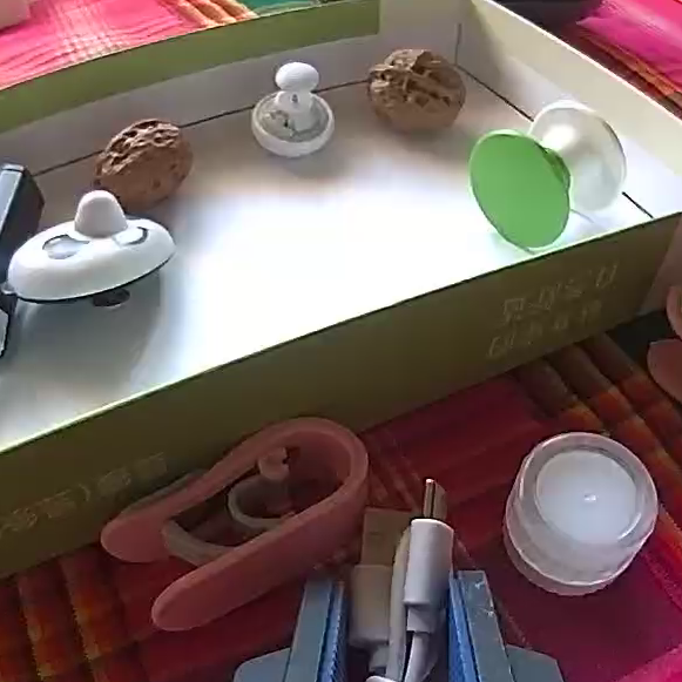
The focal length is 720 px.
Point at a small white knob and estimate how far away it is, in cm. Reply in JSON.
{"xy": [101, 218], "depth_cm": 15.9}
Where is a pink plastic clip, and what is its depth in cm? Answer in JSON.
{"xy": [290, 490], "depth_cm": 13.3}
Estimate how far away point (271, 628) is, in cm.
12.8
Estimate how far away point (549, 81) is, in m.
0.224
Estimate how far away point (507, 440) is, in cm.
15.6
